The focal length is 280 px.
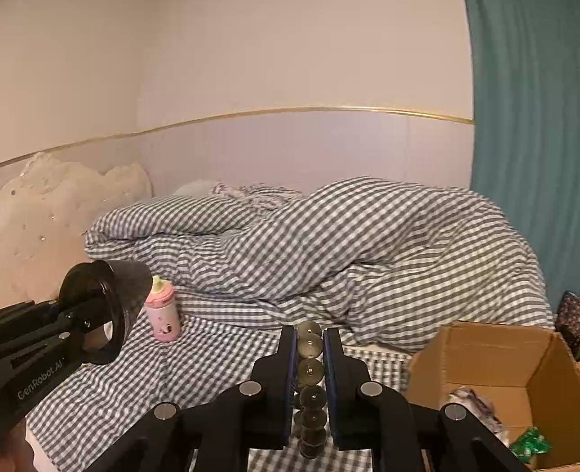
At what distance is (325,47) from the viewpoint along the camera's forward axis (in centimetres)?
116.6

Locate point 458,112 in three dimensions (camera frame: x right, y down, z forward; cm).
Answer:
(78.6, -61.6, 105.4)

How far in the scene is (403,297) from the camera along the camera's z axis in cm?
49.2

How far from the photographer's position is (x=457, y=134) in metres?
1.089

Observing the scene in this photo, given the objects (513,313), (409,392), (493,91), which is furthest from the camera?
(493,91)

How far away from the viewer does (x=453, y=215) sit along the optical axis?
554mm

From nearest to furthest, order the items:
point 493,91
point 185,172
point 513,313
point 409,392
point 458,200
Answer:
point 409,392
point 513,313
point 458,200
point 493,91
point 185,172

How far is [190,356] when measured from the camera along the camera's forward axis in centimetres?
55.3

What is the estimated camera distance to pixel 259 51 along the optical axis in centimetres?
127.4

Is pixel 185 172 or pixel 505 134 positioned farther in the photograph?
pixel 185 172

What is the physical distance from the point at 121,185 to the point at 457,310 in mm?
1828

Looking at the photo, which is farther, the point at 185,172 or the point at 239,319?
the point at 185,172

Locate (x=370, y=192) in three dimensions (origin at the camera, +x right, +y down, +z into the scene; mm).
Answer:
(167, -93, 558)

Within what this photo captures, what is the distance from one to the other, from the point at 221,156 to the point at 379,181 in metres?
1.155

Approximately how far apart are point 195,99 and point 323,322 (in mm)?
1501

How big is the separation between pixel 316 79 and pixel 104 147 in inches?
53.33

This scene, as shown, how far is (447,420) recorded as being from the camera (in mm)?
49

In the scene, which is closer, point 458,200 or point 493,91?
point 458,200

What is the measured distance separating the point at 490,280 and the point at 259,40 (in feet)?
5.018

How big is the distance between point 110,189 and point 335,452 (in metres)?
1.737

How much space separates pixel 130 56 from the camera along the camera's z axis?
1429mm

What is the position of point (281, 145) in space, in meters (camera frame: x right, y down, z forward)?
(-0.051, -0.475, 1.408)

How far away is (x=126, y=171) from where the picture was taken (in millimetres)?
1579
